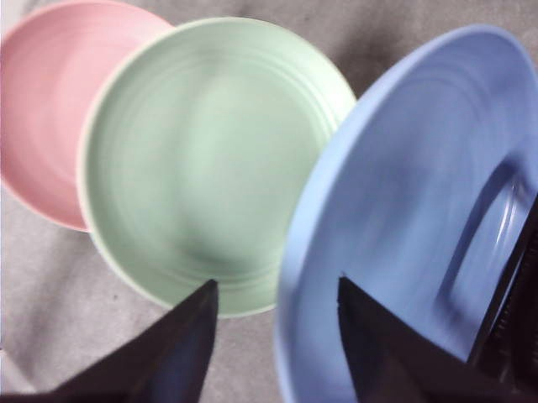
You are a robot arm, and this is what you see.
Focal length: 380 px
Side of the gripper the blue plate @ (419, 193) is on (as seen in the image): right
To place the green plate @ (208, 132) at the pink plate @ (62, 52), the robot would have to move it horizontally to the left in the image.
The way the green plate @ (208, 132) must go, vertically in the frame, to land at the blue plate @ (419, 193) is down.
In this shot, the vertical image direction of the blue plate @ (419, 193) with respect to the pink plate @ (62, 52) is down.
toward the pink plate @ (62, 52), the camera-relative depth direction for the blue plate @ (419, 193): farther
